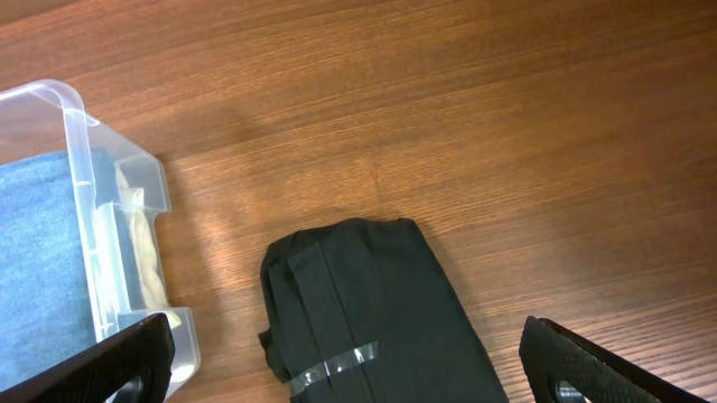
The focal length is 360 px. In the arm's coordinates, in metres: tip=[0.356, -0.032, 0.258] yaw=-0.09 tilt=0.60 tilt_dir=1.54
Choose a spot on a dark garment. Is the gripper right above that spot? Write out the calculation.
Dark garment: pixel (356, 286)
Going straight down, the gripper lands at: (366, 283)
Gap right in the image ≈ -0.009 m
Gap up in the image ≈ -0.002 m
Image right, in the arm's axes = (cos(yaw), sin(yaw)) = (cos(-0.09), sin(-0.09)) = (0.996, -0.090)
Image up, in the arm's axes = (-sin(yaw), cos(yaw)) = (0.090, 0.996)
Move = gap right × image right + gap up × image up = -0.009 × (0.996, -0.090) + (-0.002) × (0.090, 0.996) = (-0.009, -0.001) m
New position = tip + move = (0.356, -0.032) + (-0.009, -0.001) = (0.347, -0.033) m
Distance to move = √((-0.009)² + (-0.001)²) = 0.009 m
Lined up (within 0.02 m)? 0.009 < 0.02, so yes
